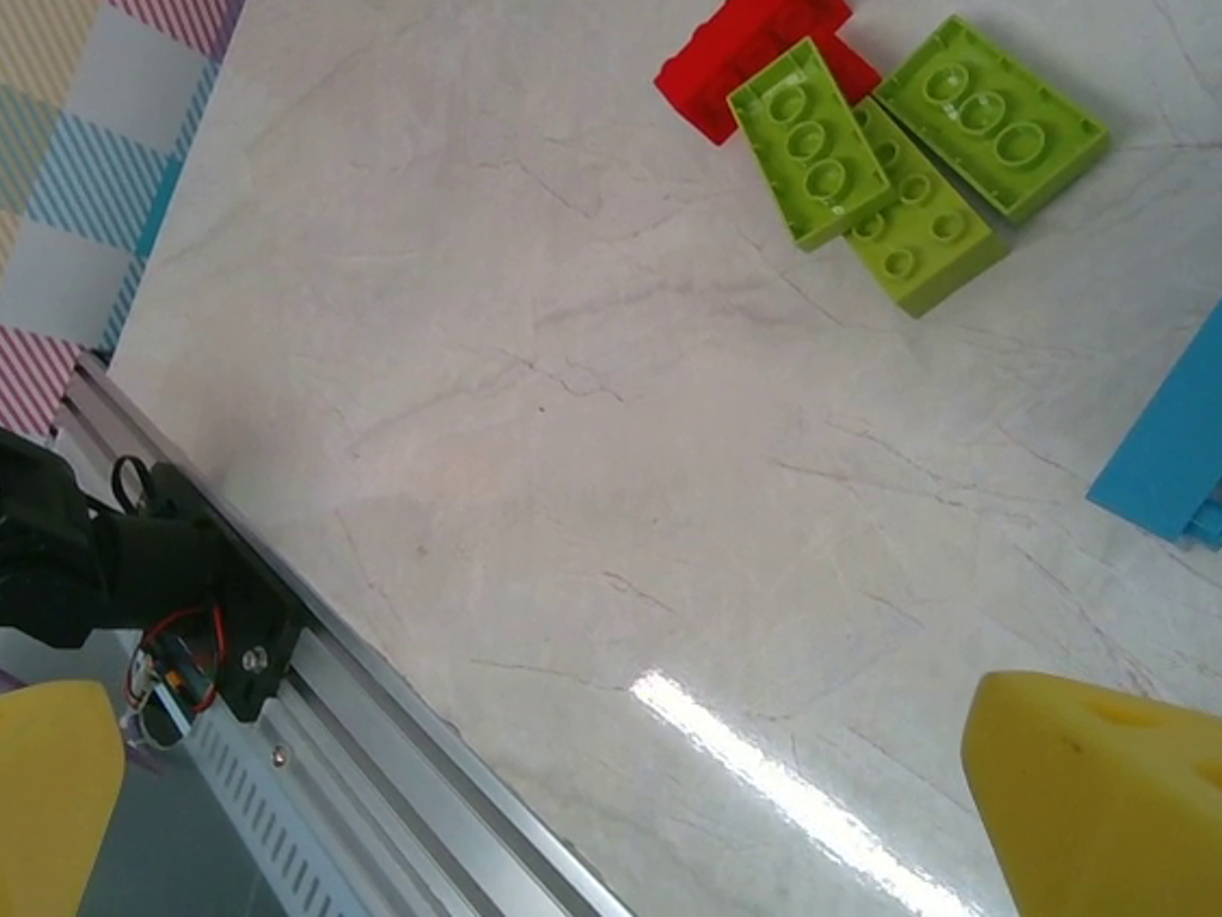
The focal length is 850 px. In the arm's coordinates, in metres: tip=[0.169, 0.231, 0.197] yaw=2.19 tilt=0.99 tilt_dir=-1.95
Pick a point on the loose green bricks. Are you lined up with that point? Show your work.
Loose green bricks: at (904, 148)
Spot straight below the gripper: (977, 695)
Offset right in the image ≈ 0.010 m, ignoring height (the point only appears left of the landing spot because of the viewpoint)
Offset up in the image ≈ 0.157 m
Image right, in the arm's axes = (cos(yaw), sin(yaw)) = (cos(2.19), sin(2.19)) = (-0.580, 0.814)
Image up, in the arm's axes = (-sin(yaw), cos(yaw)) = (-0.814, -0.580)
Move = offset right · image right + offset up · image up = 0.010 · (-0.580, 0.814) + 0.157 · (-0.814, -0.580) = (-0.134, -0.083) m
Target = tip + move = (0.169, 0.231) + (-0.134, -0.083) = (0.035, 0.148) m
Distance to move = √((-0.134)² + (-0.083)²) = 0.158 m
Lined up (within 0.02 m)? 0.158 ≥ 0.02, so no
